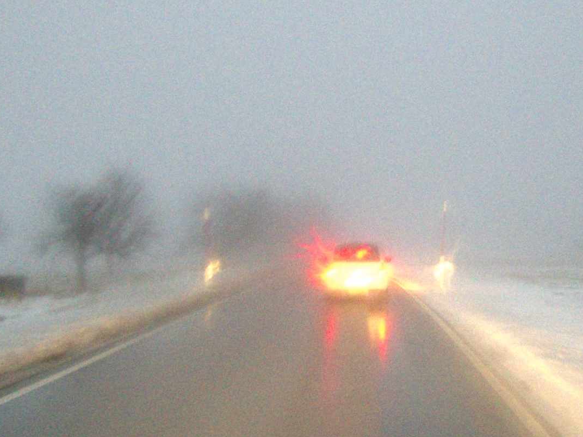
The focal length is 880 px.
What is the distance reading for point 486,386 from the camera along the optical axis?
8.87m

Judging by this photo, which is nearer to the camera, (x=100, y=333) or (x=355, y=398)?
(x=355, y=398)

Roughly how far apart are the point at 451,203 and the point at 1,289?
12.4 metres

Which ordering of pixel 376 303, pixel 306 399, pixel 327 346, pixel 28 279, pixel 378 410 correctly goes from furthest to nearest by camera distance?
pixel 28 279 → pixel 376 303 → pixel 327 346 → pixel 306 399 → pixel 378 410

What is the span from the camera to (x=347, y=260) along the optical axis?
2164 cm

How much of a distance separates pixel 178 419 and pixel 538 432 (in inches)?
116

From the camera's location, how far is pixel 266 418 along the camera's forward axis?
300 inches

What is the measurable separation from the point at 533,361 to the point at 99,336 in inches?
252

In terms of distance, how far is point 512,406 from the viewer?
7.83m

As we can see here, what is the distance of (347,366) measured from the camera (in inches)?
403

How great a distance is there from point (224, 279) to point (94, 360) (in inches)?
581

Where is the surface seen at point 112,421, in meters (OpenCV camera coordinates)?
(-1.45, 1.58, 7.34)

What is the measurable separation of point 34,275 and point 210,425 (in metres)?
17.1

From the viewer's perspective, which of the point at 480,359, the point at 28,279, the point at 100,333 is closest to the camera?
the point at 480,359

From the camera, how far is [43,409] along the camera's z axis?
7.81 m

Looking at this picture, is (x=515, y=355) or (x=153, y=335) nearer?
(x=515, y=355)

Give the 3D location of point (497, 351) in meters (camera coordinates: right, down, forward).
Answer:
(2.81, 1.74, 11.78)

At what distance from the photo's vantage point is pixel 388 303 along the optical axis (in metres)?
21.6

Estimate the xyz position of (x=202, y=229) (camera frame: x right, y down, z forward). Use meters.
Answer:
(-2.52, 0.29, 25.66)

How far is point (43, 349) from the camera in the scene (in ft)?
37.2

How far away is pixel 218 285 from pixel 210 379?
1606 centimetres

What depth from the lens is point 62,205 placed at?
3093 cm

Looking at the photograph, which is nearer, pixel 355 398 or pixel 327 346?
pixel 355 398
